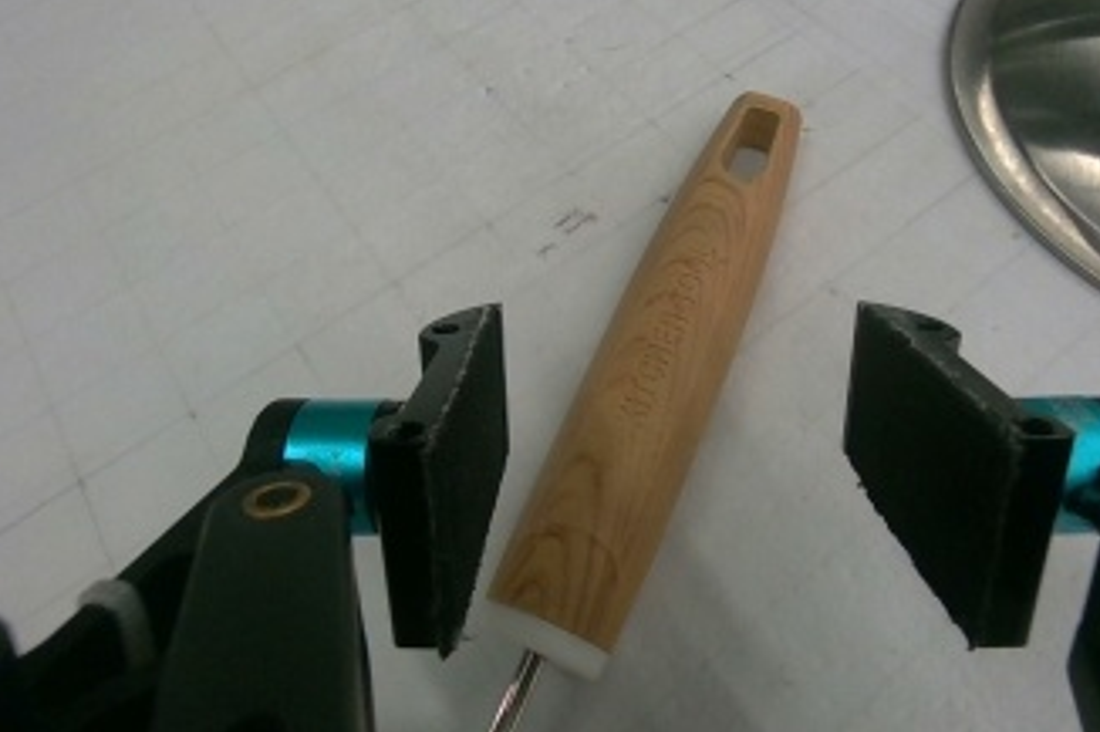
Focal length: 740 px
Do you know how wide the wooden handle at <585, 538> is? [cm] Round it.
About 2 cm, judging by the image.
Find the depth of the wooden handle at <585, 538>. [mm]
The camera is 113 mm from the wooden handle at <585, 538>.
